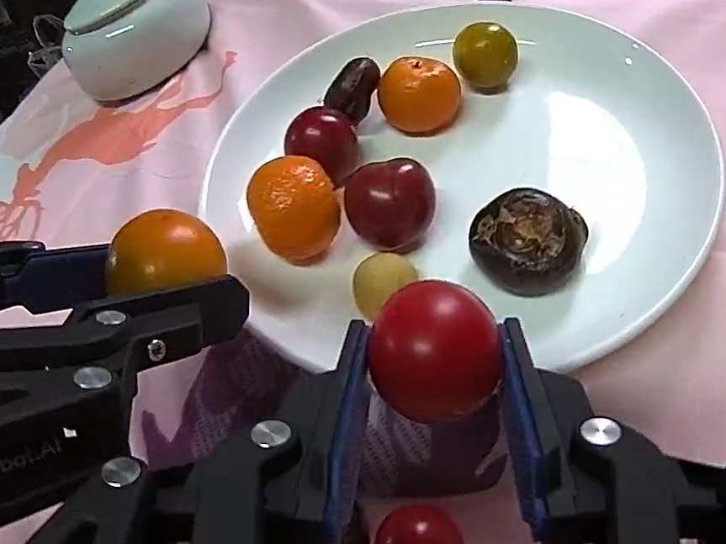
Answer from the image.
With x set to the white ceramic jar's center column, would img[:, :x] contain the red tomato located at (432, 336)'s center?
No

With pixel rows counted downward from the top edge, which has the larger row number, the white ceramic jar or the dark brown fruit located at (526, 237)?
The dark brown fruit

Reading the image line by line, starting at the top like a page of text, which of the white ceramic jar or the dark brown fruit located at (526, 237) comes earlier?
The white ceramic jar

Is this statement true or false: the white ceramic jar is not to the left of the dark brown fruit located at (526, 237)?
False

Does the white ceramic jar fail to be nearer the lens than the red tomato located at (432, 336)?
Yes

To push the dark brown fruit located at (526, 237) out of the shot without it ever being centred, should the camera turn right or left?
Left

